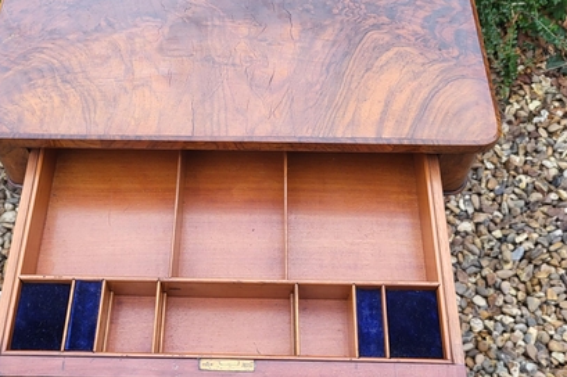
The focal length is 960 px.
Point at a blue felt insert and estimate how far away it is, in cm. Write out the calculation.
Position in the image: (40, 316)
Edges: (29, 349), (51, 283)
Size in the image = √((51 - 29)² + (349 - 283)²) = 70 px
Real size ≈ 7.8 cm
Depth = focal length · real size / size in the image = 960 · 7.8 / 70 = 107.0 cm
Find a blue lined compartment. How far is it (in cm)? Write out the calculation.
Position in the image: (370, 323)
Edges: (368, 288), (372, 356)
Size in the image = √((372 - 368)² + (356 - 288)²) = 68 px
Real size ≈ 7.6 cm
Depth = focal length · real size / size in the image = 960 · 7.6 / 68 = 107.3 cm
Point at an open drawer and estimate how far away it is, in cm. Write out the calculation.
Position in the image: (232, 275)
Edges: (7, 270), (452, 283)
Size in the image = √((452 - 7)² + (283 - 270)²) = 445 px
Real size ≈ 53.1 cm
Depth = focal length · real size / size in the image = 960 · 53.1 / 445 = 114.6 cm
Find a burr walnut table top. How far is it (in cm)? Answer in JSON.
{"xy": [239, 29], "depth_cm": 117.4}
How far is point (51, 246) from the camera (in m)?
1.18
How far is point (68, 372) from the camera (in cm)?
102.2
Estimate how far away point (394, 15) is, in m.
1.18
